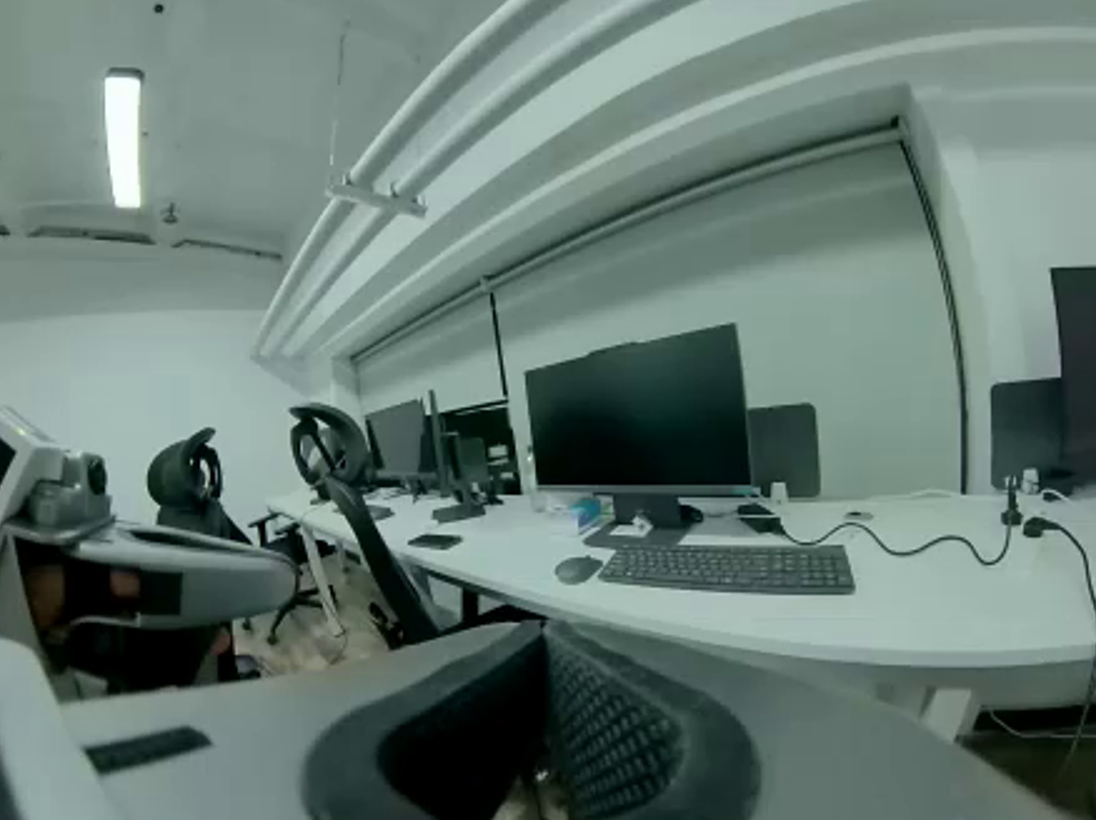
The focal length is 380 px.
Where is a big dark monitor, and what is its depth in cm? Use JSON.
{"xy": [631, 416], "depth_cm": 80.1}
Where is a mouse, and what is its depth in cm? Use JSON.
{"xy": [576, 568], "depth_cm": 69.8}
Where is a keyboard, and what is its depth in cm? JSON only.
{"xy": [819, 568], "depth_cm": 50.4}
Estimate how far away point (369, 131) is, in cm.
193.1
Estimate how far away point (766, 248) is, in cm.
100.7
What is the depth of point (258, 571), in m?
0.140
